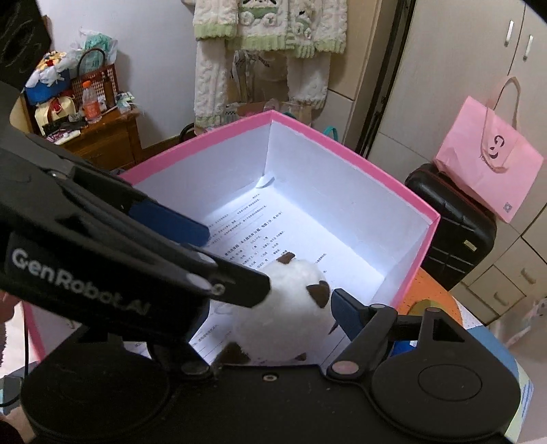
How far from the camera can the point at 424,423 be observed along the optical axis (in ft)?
0.111

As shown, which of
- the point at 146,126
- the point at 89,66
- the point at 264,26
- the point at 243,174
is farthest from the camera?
the point at 146,126

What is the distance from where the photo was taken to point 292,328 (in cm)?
17.1

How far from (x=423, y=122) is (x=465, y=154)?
0.702ft

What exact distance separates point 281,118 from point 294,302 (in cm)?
19.3

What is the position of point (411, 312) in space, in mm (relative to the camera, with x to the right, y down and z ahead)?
(152, 80, 236)

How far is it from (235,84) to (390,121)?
0.844m

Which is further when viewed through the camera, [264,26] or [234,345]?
[264,26]

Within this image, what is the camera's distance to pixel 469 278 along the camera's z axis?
0.861 m

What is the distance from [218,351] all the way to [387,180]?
0.215 meters

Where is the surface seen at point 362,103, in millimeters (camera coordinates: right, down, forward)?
(405, -588, 958)

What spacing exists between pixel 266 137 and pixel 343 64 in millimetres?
900

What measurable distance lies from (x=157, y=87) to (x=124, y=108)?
42.5 centimetres

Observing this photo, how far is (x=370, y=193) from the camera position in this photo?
23.0 centimetres

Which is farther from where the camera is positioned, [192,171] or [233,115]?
[233,115]

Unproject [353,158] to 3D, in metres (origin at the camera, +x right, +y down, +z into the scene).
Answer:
(0.079, -0.075, 0.225)

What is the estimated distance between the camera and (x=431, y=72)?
0.564 m

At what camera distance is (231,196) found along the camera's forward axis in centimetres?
30.6

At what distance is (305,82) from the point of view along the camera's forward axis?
3.068 ft

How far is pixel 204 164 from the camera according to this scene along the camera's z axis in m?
0.237

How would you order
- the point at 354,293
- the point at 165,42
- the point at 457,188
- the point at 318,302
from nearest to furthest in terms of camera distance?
the point at 318,302
the point at 354,293
the point at 457,188
the point at 165,42

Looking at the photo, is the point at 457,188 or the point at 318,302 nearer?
the point at 318,302

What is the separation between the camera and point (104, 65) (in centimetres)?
74.6
